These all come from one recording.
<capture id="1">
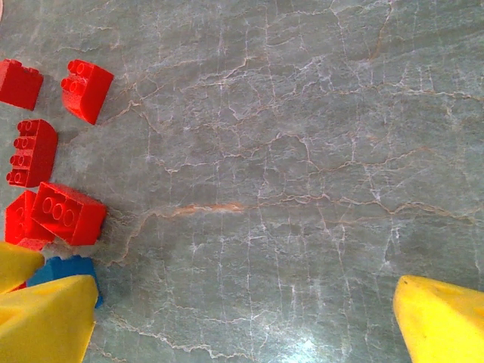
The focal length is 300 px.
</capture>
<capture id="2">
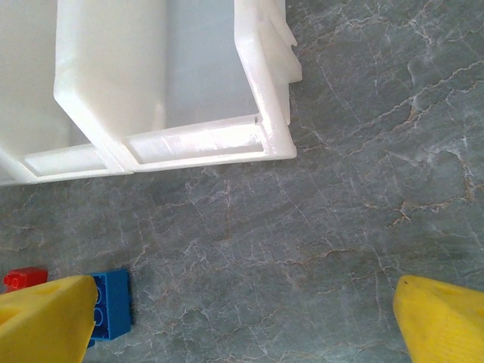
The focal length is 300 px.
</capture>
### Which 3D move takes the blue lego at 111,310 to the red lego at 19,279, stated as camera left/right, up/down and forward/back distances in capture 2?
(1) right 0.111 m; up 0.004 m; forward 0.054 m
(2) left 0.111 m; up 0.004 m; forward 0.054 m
2

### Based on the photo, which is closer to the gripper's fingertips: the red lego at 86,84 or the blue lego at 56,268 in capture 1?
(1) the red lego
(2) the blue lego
2

